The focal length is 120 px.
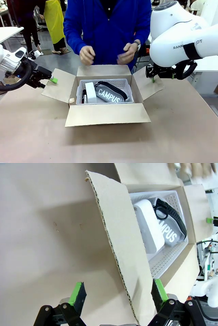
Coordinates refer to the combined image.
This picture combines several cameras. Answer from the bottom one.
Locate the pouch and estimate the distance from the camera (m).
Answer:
(170, 232), 0.388 m

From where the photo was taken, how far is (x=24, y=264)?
0.629ft

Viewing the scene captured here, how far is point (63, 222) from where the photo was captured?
23.9cm

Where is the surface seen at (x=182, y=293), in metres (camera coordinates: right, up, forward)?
(0.234, -0.151, 0.329)

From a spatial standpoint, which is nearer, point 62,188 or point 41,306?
point 41,306

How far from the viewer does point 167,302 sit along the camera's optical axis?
0.09m

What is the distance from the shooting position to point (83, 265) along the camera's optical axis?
10.37 inches

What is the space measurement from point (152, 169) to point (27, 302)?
1.392ft

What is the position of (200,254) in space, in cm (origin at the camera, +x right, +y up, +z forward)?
(130.6, -12.2, 142.8)

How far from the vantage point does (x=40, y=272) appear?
8.21 inches

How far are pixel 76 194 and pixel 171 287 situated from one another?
334 mm

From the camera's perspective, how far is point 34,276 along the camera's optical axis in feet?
0.66

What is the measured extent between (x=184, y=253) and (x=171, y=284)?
17.3 centimetres

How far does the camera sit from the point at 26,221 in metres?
0.20

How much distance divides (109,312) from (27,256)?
0.802 feet

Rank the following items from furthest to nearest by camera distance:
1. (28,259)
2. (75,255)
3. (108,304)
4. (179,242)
(179,242), (108,304), (75,255), (28,259)

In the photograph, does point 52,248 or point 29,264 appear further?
point 52,248

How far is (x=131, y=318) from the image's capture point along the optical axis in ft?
1.14
